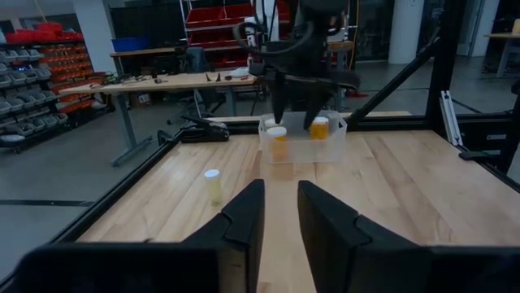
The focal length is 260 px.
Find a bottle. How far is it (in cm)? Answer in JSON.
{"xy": [212, 175], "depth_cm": 45.3}
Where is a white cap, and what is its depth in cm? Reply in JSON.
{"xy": [275, 131], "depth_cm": 59.3}
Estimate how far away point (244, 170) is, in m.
0.584
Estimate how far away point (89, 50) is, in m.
4.299
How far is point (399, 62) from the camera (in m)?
4.956
